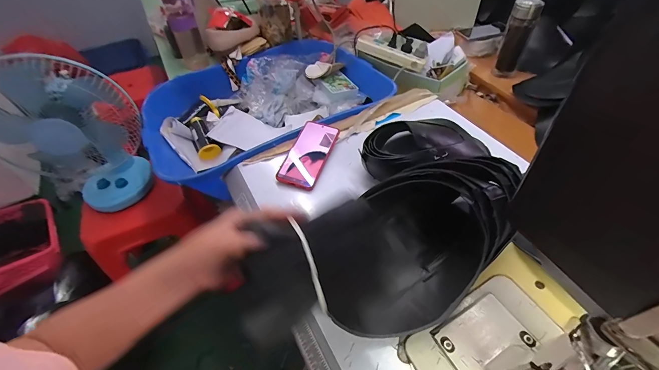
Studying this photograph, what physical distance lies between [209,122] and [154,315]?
69.4 cm

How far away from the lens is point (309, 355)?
1.371 ft

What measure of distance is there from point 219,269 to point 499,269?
14.79 inches

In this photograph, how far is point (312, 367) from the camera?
412mm

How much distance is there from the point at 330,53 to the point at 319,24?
17.0cm

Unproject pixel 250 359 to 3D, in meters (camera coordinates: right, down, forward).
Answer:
(-0.286, 0.624, 1.111)

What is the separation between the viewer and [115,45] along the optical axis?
2.168 metres

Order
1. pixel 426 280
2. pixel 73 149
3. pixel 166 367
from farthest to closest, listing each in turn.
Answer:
pixel 166 367 → pixel 73 149 → pixel 426 280

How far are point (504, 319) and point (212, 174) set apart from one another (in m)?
0.563

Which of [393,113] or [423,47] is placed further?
[423,47]

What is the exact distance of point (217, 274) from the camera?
325mm

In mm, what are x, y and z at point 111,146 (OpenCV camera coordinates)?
(-655, -117, 922)

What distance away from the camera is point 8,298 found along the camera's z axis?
3.757ft

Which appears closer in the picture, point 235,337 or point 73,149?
point 73,149

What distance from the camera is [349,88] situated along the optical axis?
933 millimetres

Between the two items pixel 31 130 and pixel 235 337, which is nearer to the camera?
pixel 31 130

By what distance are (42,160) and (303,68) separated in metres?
0.766

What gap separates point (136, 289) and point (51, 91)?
0.728 meters

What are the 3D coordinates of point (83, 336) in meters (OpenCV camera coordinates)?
(-0.250, 0.154, 0.313)

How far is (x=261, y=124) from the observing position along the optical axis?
0.935 meters

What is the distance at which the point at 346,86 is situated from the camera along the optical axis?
93.2 centimetres

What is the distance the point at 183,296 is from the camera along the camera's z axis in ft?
1.102

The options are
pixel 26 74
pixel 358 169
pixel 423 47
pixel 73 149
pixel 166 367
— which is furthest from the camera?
pixel 166 367
